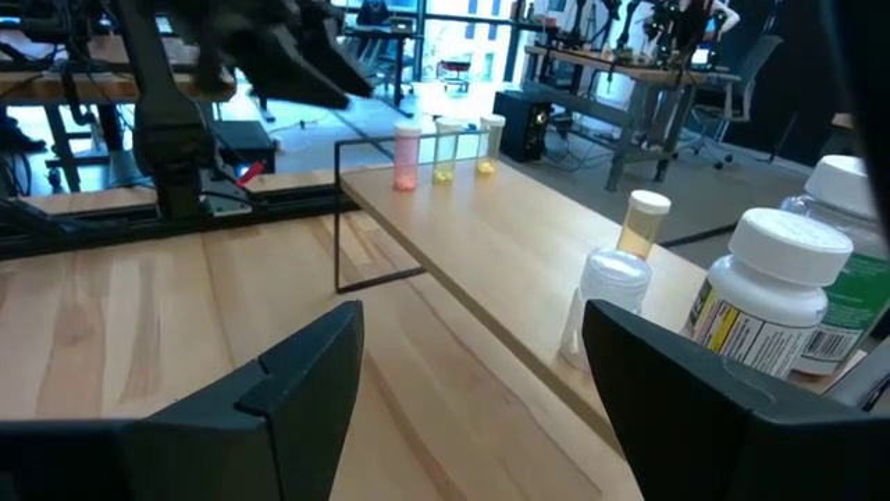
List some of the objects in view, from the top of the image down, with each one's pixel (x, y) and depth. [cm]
1. office chair: [718, 106]; 369.8 cm
2. black computer tower: [527, 117]; 339.6 cm
3. clear plastic bottle: [406, 134]; 43.3 cm
4. clear plastic bottle: [487, 160]; 50.1 cm
5. clear plastic bottle: [444, 167]; 46.5 cm
6. clear plastic bottle: [837, 194]; 22.1 cm
7. clear plastic bottle: [647, 210]; 31.2 cm
8. clear plastic bottle: [615, 276]; 22.4 cm
9. white pill bottle: [759, 304]; 19.4 cm

